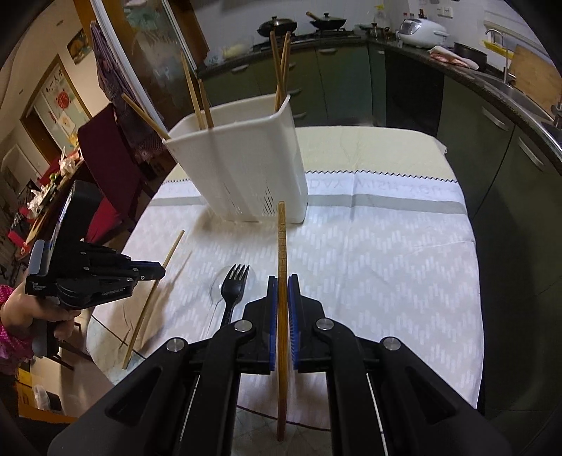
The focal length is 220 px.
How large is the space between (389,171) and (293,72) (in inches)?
55.63

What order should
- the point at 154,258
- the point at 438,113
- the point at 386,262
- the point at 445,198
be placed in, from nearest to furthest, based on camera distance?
the point at 386,262, the point at 445,198, the point at 154,258, the point at 438,113

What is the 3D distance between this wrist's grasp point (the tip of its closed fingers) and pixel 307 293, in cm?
10.9

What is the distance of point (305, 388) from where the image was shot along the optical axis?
170 mm

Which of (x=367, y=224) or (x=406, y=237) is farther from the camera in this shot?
(x=367, y=224)

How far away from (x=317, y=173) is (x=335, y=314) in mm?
219

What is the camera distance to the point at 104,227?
95.5 centimetres

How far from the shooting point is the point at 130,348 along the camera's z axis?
0.740ft

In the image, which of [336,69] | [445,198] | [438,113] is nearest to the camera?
[445,198]

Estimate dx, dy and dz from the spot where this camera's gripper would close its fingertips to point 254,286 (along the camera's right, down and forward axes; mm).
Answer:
(-30, 28, 122)

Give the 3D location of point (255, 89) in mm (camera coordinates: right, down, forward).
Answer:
(-174, -1064, 1360)

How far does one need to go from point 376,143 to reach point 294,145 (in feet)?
0.74

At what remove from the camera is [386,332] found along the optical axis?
0.18 meters

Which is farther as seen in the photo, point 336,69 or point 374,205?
point 336,69

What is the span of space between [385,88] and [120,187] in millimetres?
1740

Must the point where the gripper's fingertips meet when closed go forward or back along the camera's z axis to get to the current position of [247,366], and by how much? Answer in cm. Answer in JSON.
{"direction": "back", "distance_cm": 6.4}

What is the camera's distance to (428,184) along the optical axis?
0.879ft

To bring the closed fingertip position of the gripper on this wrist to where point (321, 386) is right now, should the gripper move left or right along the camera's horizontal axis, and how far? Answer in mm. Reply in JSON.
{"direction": "right", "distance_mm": 39}

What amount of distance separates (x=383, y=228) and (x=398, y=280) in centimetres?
7.1

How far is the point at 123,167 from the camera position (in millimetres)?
1004

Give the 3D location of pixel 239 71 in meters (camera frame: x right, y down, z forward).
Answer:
(-0.288, -1.156, 1.221)

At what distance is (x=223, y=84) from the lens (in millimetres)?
1302

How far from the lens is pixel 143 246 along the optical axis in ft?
1.14

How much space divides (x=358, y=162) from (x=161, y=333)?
39.4 cm

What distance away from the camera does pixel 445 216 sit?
231 millimetres

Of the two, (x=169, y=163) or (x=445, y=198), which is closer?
(x=445, y=198)

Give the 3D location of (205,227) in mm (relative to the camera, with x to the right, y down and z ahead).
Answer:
(-116, -7, 329)
